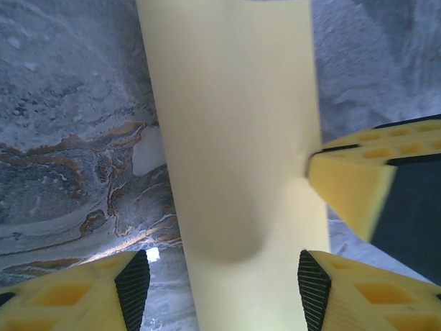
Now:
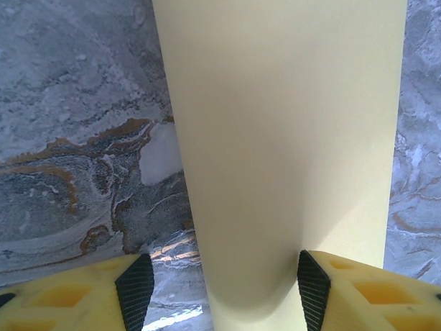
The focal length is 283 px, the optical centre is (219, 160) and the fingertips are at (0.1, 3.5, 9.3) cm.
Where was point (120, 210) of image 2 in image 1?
[115, 196]
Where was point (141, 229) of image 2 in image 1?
[130, 213]
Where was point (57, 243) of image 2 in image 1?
[60, 226]
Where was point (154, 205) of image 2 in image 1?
[142, 193]
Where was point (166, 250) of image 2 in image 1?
[150, 232]
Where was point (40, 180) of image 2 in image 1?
[52, 169]
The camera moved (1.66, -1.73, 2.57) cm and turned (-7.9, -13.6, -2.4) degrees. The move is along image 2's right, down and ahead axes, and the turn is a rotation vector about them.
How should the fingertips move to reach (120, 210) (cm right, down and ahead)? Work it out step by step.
Same point in image 1: (115, 196)
Lens distortion: small
Corrected for the turn = (115, 196) rotated by (7.9, 13.6, 2.4) degrees = (186, 153)
Parallax in x = 186 − 120 = 66 px
Pixels from centre = 186 − 219 = -33 px
Depth = (focal length × move right − pixels from centre × move ahead) ÷ parallax = (283 × 1.66 − (-33) × 2.57) ÷ 66 = (469.78 − (-84.81)) ÷ 66 = 554.59 ÷ 66 = 8.4 cm
Right of the camera = (x − centre x) × depth ÷ focal length = (120 − 219) × 8.4 ÷ 283 = -2.9 cm
Down from the camera = (y − centre y) × depth ÷ focal length = (210 − 160) × 8.4 ÷ 283 = 1.5 cm
Offset = (right, down, depth) − fingertips = (-2.9, 1.5, 8.4) − (0.1, 3.5, 9.3) = (-3.0, -2.0, -0.9) cm
Between the fingers? no
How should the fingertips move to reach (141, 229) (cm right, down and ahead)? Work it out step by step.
Same point in image 1: (130, 213)
Lens distortion: small
Corrected for the turn = (130, 213) rotated by (7.9, 13.6, 2.4) degrees = (200, 170)
Parallax in x = 200 − 141 = 59 px
Pixels from centre = 200 − 219 = -19 px
Depth = (focal length × move right − pixels from centre × move ahead) ÷ parallax = (283 × 1.66 − (-19) × 2.57) ÷ 59 = (469.78 − (-48.83)) ÷ 59 = 518.61 ÷ 59 = 8.8 cm
Right of the camera = (x − centre x) × depth ÷ focal length = (141 − 219) × 8.8 ÷ 283 = -2.4 cm
Down from the camera = (y − centre y) × depth ÷ focal length = (229 − 160) × 8.8 ÷ 283 = 2.1 cm
Offset = (right, down, depth) − fingertips = (-2.4, 2.1, 8.8) − (0.1, 3.5, 9.3) = (-2.5, -1.4, -0.5) cm
Between the fingers? maybe
